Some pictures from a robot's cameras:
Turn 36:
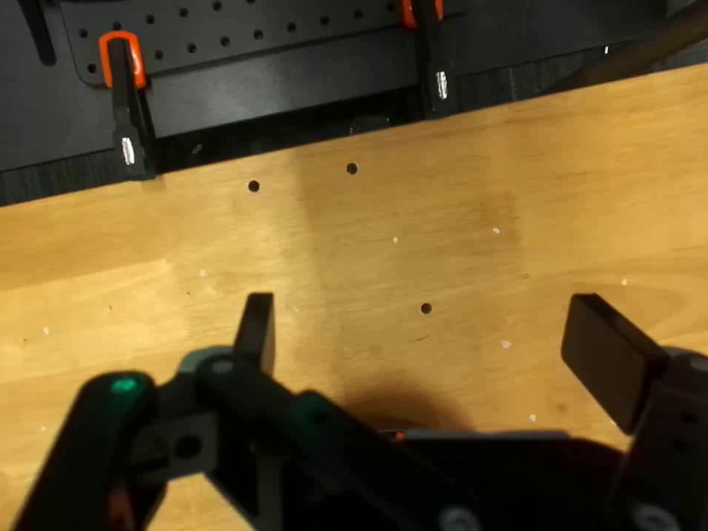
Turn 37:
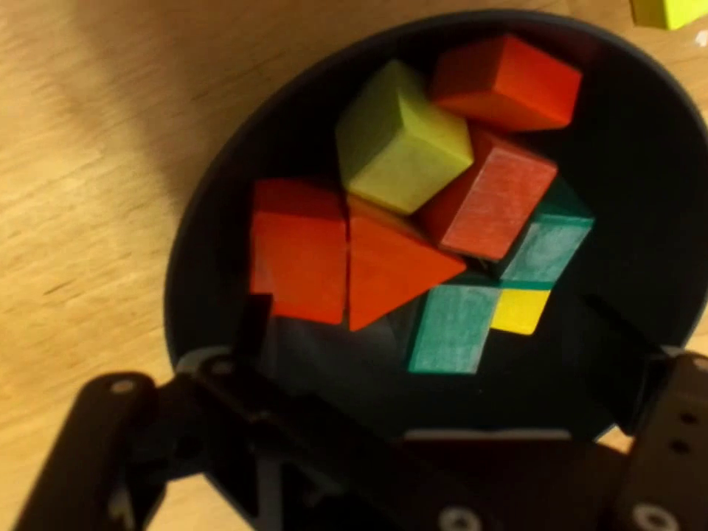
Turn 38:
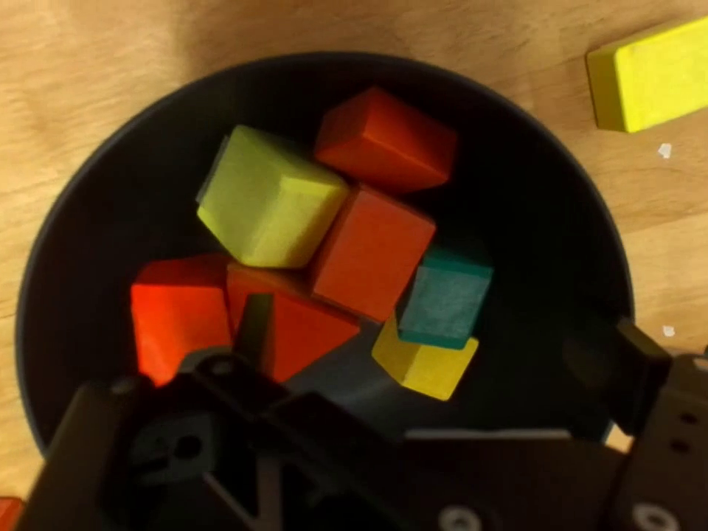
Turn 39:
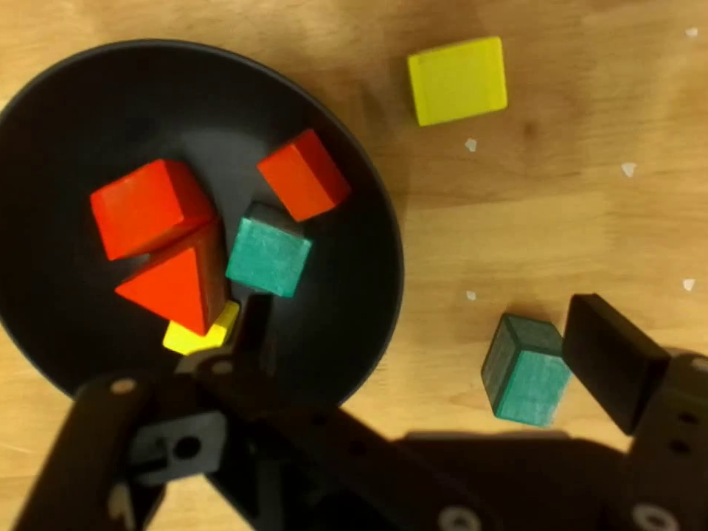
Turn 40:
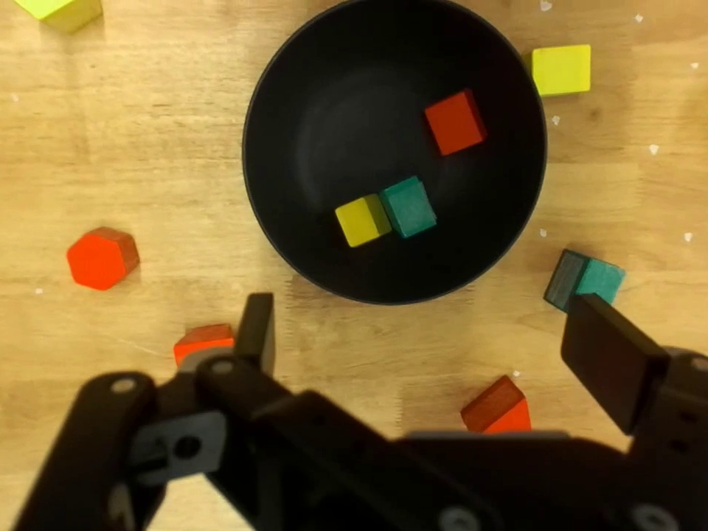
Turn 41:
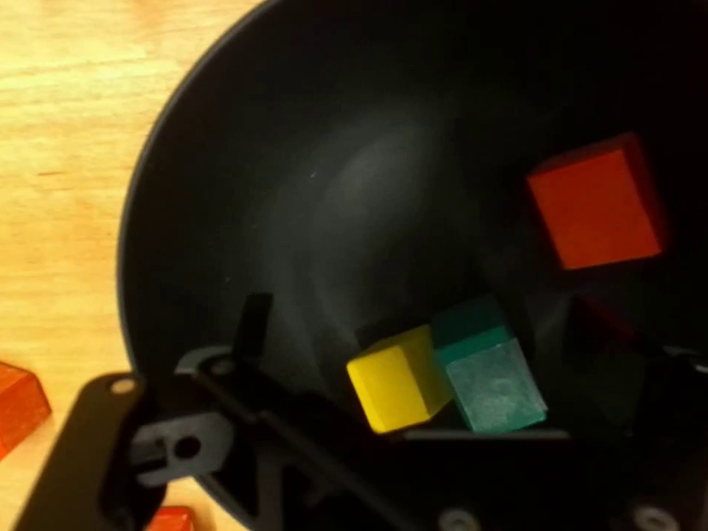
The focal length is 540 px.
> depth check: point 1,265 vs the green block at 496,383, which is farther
point 1,265
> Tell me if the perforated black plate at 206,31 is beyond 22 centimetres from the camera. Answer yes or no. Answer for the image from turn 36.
Yes
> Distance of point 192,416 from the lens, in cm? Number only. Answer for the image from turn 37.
11
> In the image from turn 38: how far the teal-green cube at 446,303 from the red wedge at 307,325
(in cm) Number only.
5
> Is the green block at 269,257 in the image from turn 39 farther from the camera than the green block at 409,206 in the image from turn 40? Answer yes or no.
No
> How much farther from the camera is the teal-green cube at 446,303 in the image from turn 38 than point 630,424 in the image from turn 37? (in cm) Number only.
4
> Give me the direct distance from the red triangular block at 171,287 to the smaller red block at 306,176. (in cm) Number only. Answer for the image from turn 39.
8
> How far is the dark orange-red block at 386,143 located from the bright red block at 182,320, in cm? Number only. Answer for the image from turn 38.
8
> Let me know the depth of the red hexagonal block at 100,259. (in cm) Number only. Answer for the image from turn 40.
34
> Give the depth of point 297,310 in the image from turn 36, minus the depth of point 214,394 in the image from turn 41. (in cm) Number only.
35
